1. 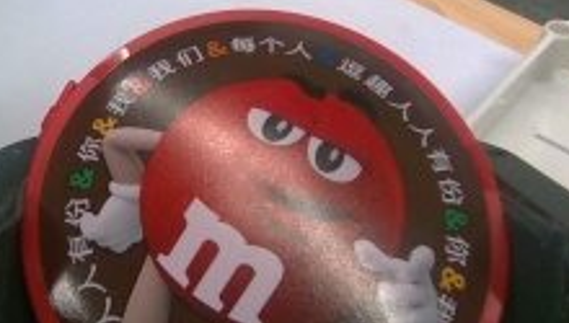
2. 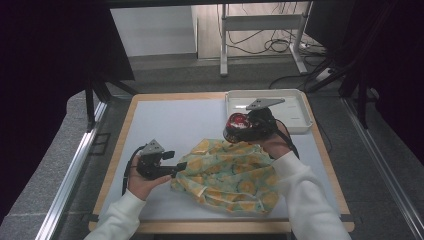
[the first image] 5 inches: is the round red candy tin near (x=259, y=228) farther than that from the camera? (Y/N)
N
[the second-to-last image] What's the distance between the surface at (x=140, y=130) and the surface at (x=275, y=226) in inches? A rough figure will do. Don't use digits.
one inch
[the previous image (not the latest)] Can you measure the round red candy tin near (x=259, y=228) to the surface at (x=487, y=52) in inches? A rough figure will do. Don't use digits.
fourteen inches
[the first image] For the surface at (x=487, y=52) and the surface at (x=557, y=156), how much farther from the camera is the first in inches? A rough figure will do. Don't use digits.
two inches
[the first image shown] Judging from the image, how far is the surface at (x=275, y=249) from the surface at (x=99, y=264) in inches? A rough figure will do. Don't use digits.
one inch
